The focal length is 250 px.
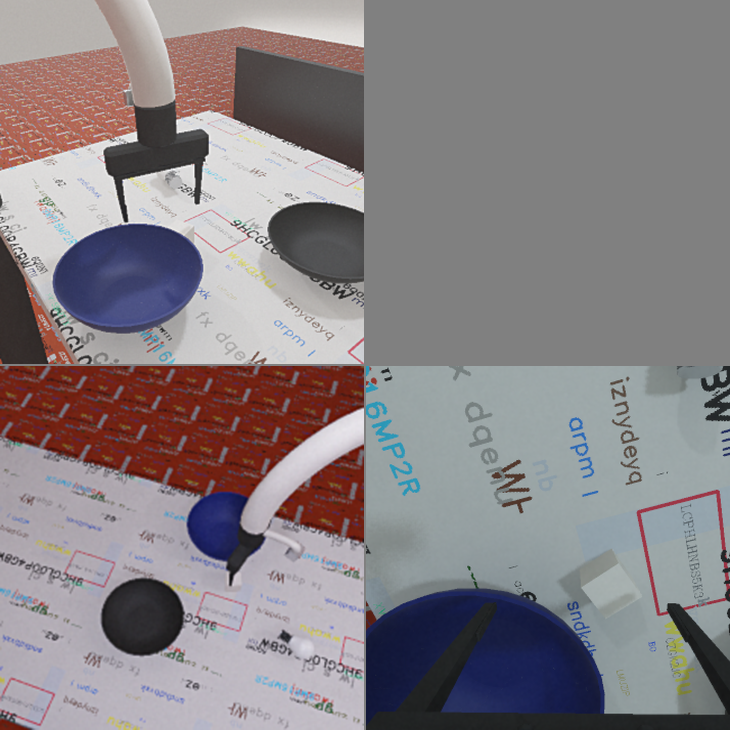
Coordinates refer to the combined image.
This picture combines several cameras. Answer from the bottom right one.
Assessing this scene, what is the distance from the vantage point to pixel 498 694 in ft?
0.825

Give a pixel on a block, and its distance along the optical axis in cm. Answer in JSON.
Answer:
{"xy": [608, 584], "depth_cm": 17.5}

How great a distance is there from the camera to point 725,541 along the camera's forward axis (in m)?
0.187

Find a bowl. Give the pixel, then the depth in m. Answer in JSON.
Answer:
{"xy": [496, 668], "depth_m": 0.243}

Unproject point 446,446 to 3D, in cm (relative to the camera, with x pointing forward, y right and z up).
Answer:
(18.7, -7.2, 7.4)

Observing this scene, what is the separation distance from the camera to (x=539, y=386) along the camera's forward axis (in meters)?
0.167

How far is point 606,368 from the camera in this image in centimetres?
15.9

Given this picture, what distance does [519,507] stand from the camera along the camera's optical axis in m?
0.196

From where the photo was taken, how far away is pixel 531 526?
7.87 inches

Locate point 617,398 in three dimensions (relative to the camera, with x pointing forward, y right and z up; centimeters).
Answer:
(16.4, 4.9, 10.4)

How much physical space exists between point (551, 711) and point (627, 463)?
0.729 feet

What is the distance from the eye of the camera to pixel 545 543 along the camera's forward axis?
203 mm

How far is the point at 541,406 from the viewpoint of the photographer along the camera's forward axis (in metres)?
0.171

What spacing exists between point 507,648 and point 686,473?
209mm
